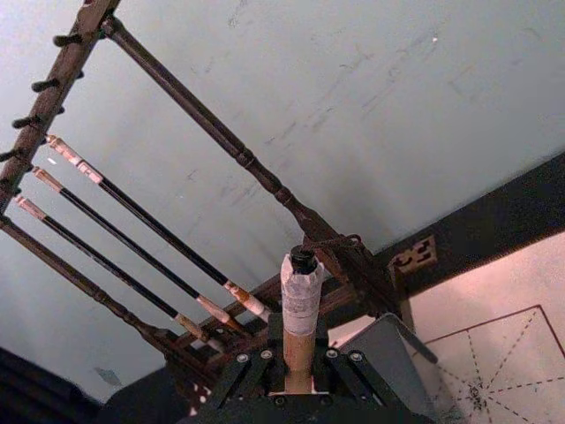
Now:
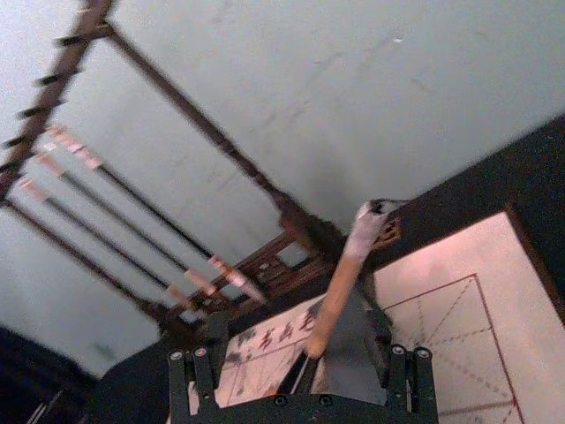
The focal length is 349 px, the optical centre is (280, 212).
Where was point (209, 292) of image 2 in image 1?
[222, 321]
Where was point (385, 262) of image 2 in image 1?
[421, 287]
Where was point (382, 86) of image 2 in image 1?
[416, 90]
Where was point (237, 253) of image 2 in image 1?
[250, 274]
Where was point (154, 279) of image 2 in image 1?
[161, 306]
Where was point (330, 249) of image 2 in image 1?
[361, 274]
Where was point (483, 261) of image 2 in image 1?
[549, 290]
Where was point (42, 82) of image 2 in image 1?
[40, 87]
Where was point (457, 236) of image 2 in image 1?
[510, 258]
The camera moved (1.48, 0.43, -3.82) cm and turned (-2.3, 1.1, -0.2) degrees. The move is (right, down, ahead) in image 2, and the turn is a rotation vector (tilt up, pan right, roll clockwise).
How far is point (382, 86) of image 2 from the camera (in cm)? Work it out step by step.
In image 1: (416, 90)
Lens distortion: small
With the camera's turn undone = (416, 90) rotated by (2.3, -1.1, 0.2) degrees = (411, 75)
Parallax in x = 411 - 382 = 29 px
Pixels from centre = 411 - 280 = 131 px
Depth = (focal length * move right - pixels from centre * move ahead) / parallax = (349 * 1.48 - 131 * (-3.82)) / 29 = (516.52 - (-500.42)) / 29 = 1016.94 / 29 = 35.1 cm
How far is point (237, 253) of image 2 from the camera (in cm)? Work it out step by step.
In image 1: (250, 274)
Lens distortion: small
With the camera's turn undone = (250, 274) rotated by (2.3, -1.1, 0.2) degrees = (243, 260)
Parallax in y = 260 - 253 = 7 px, too small to triangulate
Estimated depth ~ 54.0 cm
